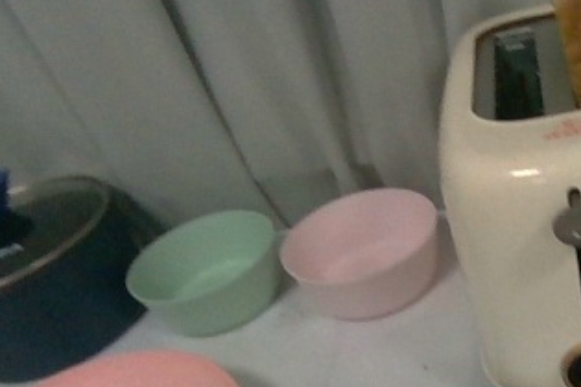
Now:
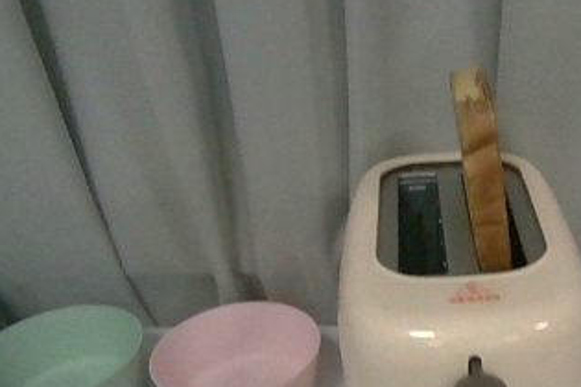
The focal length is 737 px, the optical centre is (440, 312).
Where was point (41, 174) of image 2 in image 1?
[166, 90]
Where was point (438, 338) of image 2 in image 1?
[535, 175]
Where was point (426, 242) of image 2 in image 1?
[528, 96]
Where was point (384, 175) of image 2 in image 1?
[479, 37]
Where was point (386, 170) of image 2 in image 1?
[481, 32]
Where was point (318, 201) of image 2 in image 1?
[420, 79]
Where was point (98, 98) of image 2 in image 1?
[204, 7]
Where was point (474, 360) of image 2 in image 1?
[574, 192]
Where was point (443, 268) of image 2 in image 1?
[540, 112]
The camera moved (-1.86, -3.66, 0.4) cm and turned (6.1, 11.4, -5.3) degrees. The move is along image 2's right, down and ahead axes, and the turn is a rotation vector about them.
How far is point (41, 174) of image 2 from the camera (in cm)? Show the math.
In image 1: (166, 90)
Lens distortion: small
Corrected for the turn = (166, 90) rotated by (-6.1, -11.4, 5.3) degrees = (15, 123)
Shift in y = 123 - 174 = -51 px
Pixels from centre = 123 - 312 = -189 px
Depth = (focal length * move down - pixels from centre * move ahead) / shift = (737 * (-3.66) - (-189) * 0.4) / (-51) = (-2697.42 - (-75.6)) / (-51) = -2621.82 / (-51) = 51.4 cm
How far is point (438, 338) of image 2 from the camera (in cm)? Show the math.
In image 1: (535, 175)
Lens distortion: small
Corrected for the turn = (535, 175) rotated by (-6.1, -11.4, 5.3) degrees = (396, 258)
Shift in y = 258 - 338 = -80 px
Pixels from centre = 258 - 312 = -54 px
Depth = (focal length * move down - pixels from centre * move ahead) / shift = (737 * (-3.66) - (-54) * 0.4) / (-80) = (-2697.42 - (-21.6)) / (-80) = -2675.82 / (-80) = 33.4 cm
